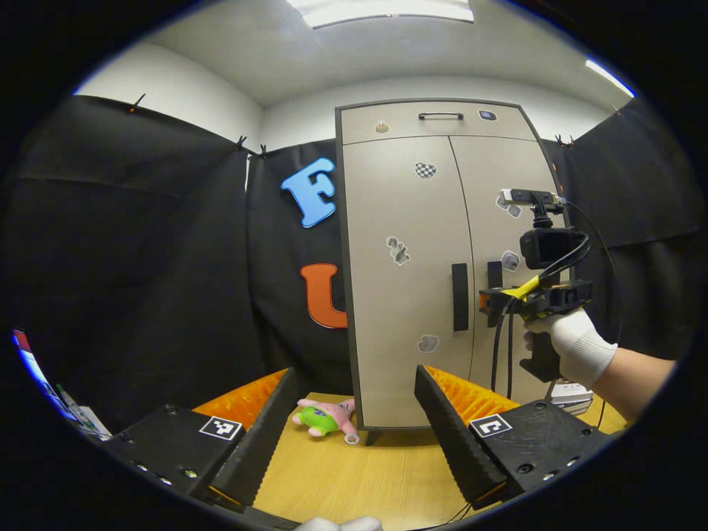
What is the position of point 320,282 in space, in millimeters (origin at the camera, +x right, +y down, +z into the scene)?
(-149, 84, 1039)

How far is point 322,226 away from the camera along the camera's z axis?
1.04 meters

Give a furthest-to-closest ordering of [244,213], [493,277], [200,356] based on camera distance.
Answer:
[244,213] → [200,356] → [493,277]

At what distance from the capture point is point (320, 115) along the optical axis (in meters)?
1.40

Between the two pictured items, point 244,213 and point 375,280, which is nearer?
point 375,280

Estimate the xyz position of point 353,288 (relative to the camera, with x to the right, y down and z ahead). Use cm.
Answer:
(-0.1, 5.9, 52.0)

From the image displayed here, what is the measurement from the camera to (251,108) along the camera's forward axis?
1.40 metres

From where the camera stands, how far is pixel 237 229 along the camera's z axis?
992mm

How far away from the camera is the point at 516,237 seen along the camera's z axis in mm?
435

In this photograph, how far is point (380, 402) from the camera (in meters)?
0.51

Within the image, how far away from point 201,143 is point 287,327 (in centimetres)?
108.1

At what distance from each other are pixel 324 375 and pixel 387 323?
74.6 cm

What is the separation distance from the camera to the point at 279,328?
105.8cm

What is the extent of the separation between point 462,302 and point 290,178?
0.99 meters

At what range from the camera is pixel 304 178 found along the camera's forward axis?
3.441 feet

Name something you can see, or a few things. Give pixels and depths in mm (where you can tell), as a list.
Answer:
- black handle [440,115]: 481 mm
- beige shoe cabinet [406,221]: 498 mm
- table [362,479]

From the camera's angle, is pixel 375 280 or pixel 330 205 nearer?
pixel 375 280

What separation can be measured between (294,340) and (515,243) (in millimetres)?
1007
